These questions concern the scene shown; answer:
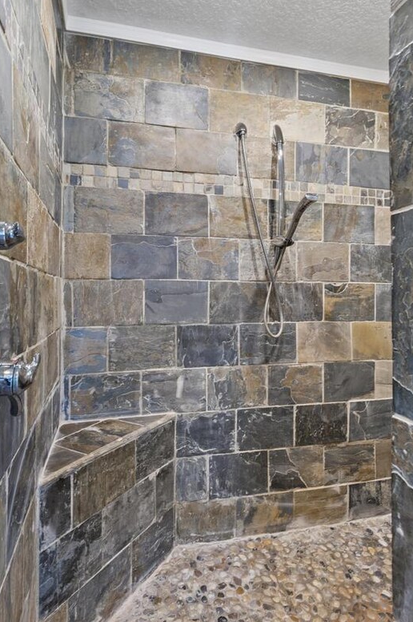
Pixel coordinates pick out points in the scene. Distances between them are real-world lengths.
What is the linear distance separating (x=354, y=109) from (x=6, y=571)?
8.00ft

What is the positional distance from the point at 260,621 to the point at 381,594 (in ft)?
1.78

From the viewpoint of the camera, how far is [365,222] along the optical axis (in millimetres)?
2085

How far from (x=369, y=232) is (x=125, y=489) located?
5.88ft

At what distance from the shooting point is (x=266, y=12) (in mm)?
1592

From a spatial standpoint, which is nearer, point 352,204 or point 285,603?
point 285,603

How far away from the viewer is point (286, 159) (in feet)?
6.38

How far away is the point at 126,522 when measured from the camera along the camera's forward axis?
1.49 meters

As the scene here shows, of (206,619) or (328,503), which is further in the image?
(328,503)

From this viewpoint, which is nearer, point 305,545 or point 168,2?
point 168,2

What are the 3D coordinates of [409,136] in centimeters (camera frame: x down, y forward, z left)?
(-28, 58, -32)

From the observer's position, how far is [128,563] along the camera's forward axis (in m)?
1.52

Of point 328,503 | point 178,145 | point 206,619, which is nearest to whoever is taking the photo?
point 206,619

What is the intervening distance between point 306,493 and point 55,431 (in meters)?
1.35

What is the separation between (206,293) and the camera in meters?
1.85

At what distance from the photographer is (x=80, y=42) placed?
1624mm

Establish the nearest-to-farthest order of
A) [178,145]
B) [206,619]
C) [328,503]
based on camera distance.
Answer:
[206,619]
[178,145]
[328,503]

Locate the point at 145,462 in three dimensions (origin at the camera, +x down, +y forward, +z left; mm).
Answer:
(643, 1601, 264)

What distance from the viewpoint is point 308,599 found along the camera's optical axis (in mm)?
1584

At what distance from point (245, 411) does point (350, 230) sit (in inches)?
45.0

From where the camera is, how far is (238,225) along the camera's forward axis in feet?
6.18

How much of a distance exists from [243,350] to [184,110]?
1.25m

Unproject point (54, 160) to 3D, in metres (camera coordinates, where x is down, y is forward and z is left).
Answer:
(-0.60, 1.41, 0.61)
